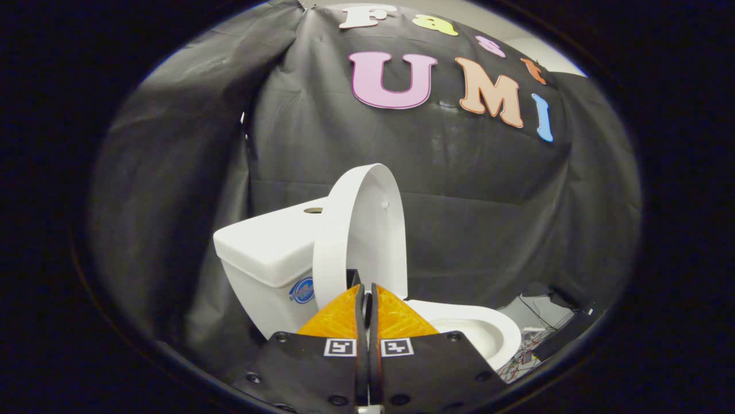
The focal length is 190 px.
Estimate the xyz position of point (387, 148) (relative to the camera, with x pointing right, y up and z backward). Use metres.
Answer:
(0.049, 0.247, -0.575)

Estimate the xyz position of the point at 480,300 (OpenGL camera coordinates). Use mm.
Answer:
(554, -504, -753)

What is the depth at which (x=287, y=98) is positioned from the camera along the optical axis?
0.473 metres

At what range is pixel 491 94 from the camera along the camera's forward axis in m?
0.463

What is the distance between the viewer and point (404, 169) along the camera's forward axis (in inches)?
23.49

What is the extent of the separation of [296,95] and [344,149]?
0.988 ft

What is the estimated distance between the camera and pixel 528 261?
0.720 m

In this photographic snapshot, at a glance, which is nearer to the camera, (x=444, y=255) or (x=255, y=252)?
(x=255, y=252)

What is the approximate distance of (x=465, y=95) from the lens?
1.578ft

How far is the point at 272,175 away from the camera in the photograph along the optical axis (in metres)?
0.532

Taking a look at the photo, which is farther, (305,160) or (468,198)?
(468,198)

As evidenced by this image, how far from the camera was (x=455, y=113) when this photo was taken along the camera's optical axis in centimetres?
52.2

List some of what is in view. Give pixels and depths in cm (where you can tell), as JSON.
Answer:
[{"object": "toilet lid", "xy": [367, 236]}, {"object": "white toilet", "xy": [270, 259], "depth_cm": 13.8}]

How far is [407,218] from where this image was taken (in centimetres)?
64.1

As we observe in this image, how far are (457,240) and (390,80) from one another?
2.353ft

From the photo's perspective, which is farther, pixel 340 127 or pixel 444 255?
pixel 444 255

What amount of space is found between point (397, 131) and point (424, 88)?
21.9 centimetres

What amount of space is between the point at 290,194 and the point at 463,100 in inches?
27.85
